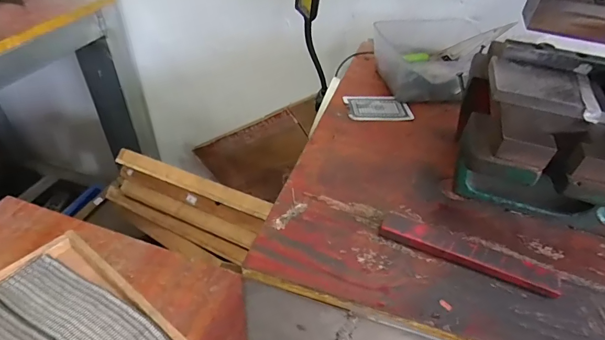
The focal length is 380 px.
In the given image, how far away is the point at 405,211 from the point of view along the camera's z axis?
0.368 metres

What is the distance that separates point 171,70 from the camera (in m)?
0.894

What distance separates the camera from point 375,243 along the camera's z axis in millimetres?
337

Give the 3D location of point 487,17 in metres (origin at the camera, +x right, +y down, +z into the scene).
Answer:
(0.290, -0.239, 0.593)

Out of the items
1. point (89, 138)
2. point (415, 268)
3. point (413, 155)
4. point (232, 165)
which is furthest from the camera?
point (89, 138)

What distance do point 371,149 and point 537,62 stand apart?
18.7 cm

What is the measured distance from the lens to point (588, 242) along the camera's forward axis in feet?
1.146

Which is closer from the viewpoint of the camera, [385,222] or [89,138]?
[385,222]

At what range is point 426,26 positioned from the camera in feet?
1.906

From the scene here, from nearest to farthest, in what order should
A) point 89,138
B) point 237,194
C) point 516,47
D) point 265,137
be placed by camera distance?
point 516,47 → point 237,194 → point 265,137 → point 89,138

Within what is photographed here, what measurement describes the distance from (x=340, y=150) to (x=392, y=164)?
61 mm

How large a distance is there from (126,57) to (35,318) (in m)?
0.584

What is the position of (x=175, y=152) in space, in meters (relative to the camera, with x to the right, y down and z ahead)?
(-0.343, -0.047, 1.048)

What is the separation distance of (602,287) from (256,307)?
0.300m

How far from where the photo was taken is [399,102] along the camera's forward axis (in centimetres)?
52.0

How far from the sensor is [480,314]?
0.947 feet

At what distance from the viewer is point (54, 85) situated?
1.038m

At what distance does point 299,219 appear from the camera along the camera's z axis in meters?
0.354

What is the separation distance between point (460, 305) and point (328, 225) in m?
0.128

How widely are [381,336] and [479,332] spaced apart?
3.01 inches

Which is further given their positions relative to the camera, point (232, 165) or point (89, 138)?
point (89, 138)

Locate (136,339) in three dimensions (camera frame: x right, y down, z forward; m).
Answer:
(-0.198, 0.204, 0.460)

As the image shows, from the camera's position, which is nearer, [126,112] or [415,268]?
[415,268]
